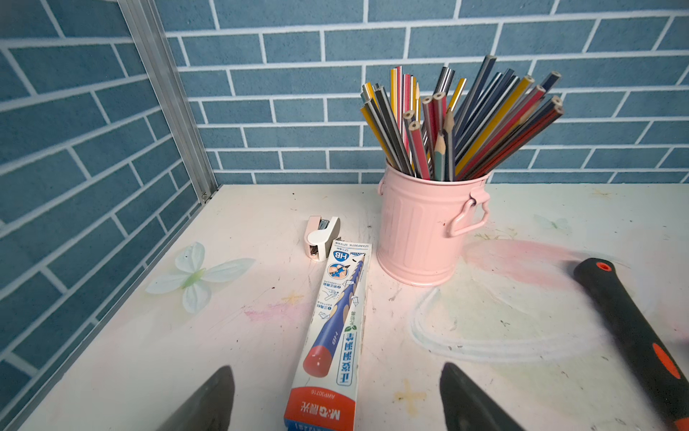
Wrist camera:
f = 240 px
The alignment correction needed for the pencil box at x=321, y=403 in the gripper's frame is 1.0 centimeters to the left and 7.7 centimeters down.
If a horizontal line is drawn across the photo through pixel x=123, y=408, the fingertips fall above it.
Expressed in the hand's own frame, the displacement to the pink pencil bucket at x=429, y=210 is 7.8 centimeters to the right, 1.1 centimeters up and 12.5 centimeters forward.
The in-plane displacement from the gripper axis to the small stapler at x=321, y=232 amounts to 1.8 centimeters to the left and 4.4 centimeters down.
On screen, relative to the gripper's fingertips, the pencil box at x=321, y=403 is lower.
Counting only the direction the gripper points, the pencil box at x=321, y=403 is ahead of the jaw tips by 3.1 centimeters.
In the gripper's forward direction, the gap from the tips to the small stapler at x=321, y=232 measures 19.4 centimeters.
